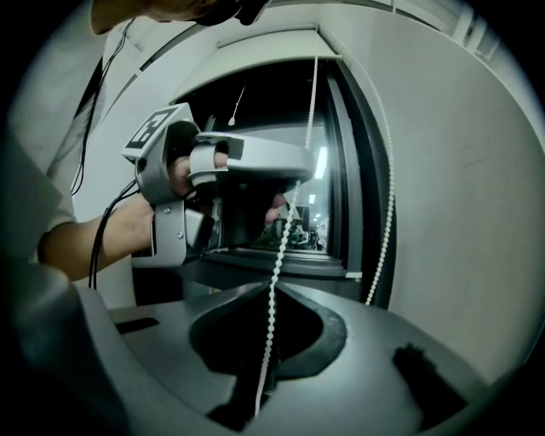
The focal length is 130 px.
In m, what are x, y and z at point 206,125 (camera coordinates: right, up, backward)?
(-0.382, 0.521, -0.579)

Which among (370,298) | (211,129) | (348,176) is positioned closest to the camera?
(370,298)

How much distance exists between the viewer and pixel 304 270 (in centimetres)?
24.3

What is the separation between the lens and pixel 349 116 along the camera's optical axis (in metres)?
0.268

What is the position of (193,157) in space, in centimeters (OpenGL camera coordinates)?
(-7.5, 5.7, -10.2)

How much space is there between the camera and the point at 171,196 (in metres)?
0.097

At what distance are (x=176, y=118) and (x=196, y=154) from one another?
49mm

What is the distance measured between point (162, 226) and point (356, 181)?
32.3 centimetres

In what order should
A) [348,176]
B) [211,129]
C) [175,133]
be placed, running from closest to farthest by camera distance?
[175,133], [348,176], [211,129]

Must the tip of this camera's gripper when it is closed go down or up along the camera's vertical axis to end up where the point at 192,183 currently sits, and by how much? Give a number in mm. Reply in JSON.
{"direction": "up", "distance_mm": 85}

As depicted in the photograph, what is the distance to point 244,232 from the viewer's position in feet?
0.479

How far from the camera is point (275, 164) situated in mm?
108

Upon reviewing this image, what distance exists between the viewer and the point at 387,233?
0.180 meters

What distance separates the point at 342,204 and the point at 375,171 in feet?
0.338

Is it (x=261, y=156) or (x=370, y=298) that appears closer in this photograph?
(x=261, y=156)

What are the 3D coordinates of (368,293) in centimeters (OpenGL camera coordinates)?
(17.7, -14.2, -19.0)

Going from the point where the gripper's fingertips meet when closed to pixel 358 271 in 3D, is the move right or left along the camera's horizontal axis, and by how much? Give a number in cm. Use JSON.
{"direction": "right", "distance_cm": 17.1}

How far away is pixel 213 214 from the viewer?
14.0 cm

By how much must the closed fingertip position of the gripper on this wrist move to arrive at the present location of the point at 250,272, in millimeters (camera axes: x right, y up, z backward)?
(-46, -70, -166)

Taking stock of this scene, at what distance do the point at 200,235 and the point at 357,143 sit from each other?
36.3cm

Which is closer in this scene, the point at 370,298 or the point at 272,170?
the point at 272,170

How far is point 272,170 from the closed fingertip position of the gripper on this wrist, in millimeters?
95

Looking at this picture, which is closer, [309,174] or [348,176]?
[309,174]

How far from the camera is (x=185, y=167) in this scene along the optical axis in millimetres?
103

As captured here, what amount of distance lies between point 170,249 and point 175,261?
0.012 m

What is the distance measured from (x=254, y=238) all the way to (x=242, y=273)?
0.173 m

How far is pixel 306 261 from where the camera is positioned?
262 millimetres
